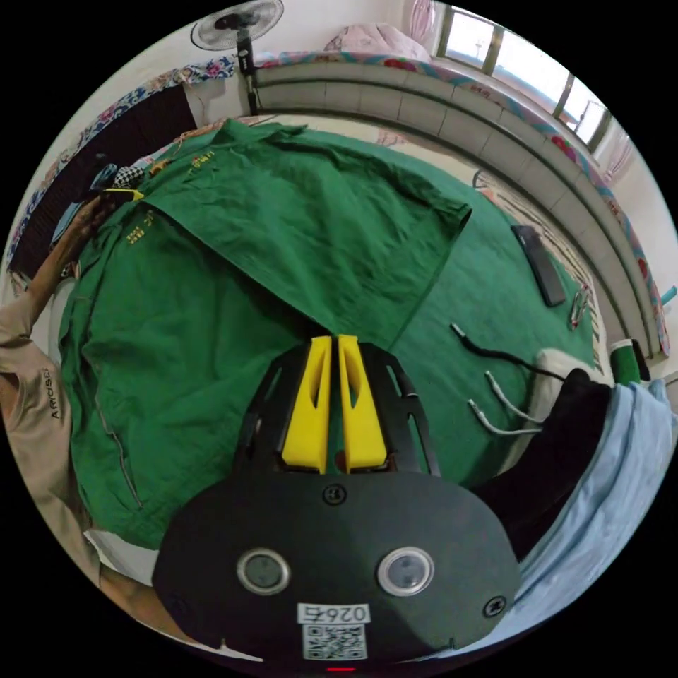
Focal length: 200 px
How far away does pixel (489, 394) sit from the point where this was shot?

About 0.202 m.

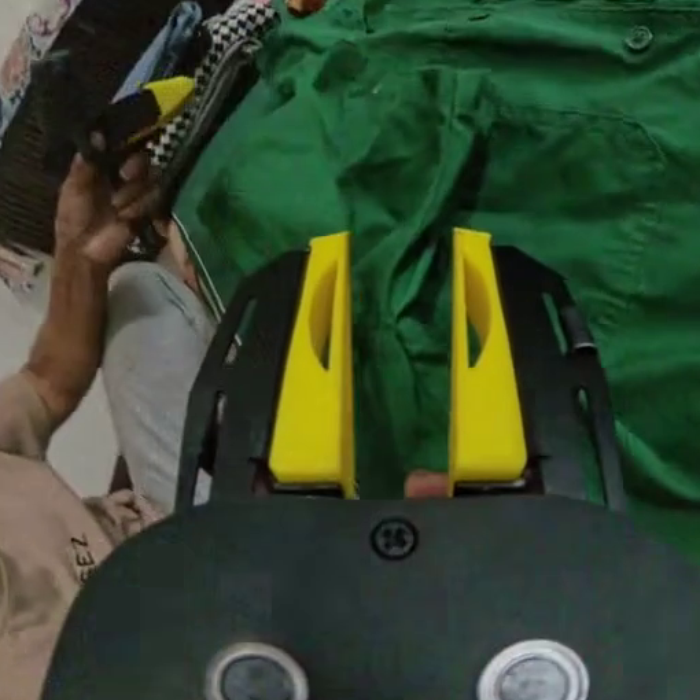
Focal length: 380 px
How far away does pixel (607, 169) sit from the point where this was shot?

About 0.146 m.

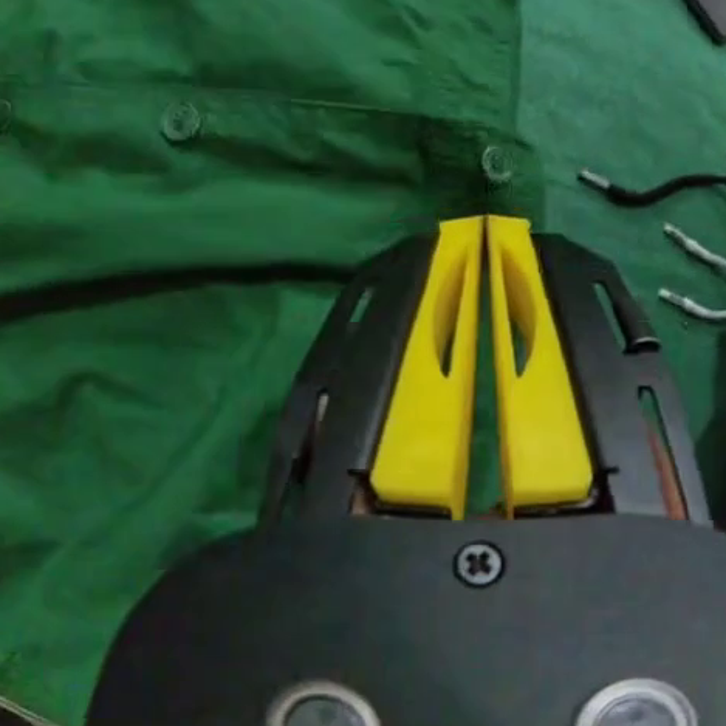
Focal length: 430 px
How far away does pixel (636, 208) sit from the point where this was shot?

About 0.238 m.

